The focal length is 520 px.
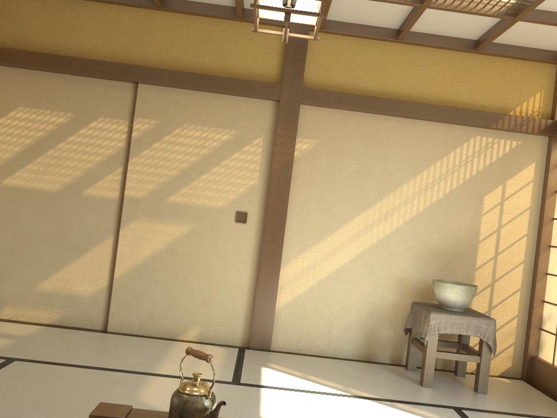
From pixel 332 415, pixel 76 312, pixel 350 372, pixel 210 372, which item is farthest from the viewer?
pixel 76 312

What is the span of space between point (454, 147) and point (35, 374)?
12.5ft

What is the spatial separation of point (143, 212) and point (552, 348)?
3.76m

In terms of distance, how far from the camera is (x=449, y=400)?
378cm

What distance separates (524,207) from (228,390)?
3.15 m

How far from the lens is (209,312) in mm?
4650

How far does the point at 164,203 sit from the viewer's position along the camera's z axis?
4.66m

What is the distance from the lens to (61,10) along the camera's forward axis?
4665mm

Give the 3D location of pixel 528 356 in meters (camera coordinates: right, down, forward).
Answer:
(2.25, 1.33, 4.64)

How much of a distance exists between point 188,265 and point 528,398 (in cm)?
301

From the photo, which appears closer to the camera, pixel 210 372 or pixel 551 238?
pixel 210 372

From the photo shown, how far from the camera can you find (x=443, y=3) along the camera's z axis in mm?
3923

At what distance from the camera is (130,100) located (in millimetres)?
4696

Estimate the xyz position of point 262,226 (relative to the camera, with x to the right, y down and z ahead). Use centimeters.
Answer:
(-14, 16, 468)

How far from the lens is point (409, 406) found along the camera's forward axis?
139 inches

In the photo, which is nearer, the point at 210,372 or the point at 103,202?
the point at 210,372

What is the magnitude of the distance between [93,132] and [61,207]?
73cm

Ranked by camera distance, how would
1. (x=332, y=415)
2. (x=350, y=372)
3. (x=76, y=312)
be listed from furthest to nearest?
(x=76, y=312) → (x=350, y=372) → (x=332, y=415)

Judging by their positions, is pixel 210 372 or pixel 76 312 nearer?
pixel 210 372

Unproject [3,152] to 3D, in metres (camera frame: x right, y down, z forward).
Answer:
(-2.45, -0.50, 4.66)

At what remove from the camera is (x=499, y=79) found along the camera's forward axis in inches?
187

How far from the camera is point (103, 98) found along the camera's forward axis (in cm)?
469

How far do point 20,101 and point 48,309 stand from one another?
1870 mm
